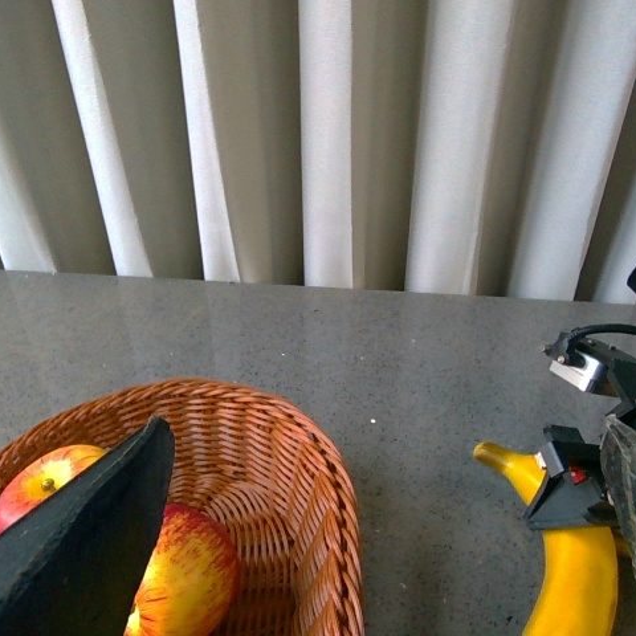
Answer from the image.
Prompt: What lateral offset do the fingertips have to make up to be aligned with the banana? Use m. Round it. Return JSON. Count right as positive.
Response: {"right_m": 0.13}

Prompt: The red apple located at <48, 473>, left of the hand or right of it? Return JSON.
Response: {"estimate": "left"}

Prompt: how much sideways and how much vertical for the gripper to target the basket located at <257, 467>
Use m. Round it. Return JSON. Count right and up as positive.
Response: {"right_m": -0.06, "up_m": -0.21}

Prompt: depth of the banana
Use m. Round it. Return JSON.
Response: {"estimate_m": 0.29}

